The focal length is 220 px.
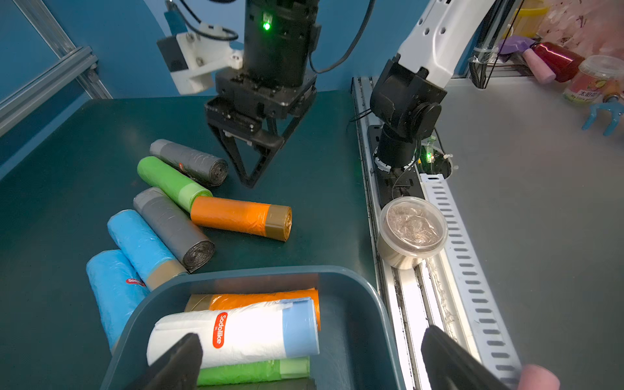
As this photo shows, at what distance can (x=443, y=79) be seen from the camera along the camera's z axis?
265 mm

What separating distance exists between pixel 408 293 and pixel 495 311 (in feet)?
0.336

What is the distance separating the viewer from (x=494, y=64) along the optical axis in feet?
1.807

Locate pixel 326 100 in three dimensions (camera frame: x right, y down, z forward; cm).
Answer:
(4.7, -24.3, 52.7)

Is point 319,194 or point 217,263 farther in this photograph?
point 319,194

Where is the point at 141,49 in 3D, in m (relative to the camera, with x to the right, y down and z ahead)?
(-0.410, -0.368, 0.540)

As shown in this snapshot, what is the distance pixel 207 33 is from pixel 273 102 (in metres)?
0.084

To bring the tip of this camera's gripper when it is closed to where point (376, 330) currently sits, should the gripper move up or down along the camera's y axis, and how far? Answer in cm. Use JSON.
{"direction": "down", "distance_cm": 5.6}

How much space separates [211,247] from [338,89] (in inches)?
19.52

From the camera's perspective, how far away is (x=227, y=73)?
0.638 ft

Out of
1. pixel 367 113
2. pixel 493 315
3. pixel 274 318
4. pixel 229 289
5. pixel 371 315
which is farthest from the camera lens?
pixel 367 113

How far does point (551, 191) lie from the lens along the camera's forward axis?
14.31 inches

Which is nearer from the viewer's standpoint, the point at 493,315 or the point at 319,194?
the point at 493,315

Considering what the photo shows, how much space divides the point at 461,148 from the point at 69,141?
81.9cm

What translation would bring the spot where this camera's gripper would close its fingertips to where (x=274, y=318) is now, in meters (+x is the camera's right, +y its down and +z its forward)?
(-0.028, 0.037, 0.090)

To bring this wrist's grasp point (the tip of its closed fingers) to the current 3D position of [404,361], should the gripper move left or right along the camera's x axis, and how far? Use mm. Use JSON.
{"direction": "right", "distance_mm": 107}

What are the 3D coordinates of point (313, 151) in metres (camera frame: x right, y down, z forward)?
(0.011, -0.103, 0.426)

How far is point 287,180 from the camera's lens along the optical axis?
1.267 feet

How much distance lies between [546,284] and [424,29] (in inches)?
13.28

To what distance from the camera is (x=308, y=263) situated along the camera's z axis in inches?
11.89

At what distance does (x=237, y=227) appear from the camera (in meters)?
0.314

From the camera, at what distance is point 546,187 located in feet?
1.208

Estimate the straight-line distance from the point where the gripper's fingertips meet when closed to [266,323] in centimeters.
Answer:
10.4

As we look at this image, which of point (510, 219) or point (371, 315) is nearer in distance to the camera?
point (371, 315)

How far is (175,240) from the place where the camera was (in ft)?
0.943

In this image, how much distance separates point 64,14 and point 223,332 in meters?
0.768

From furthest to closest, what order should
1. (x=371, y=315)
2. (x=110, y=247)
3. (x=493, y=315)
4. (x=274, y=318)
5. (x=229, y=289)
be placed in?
(x=110, y=247)
(x=493, y=315)
(x=229, y=289)
(x=371, y=315)
(x=274, y=318)
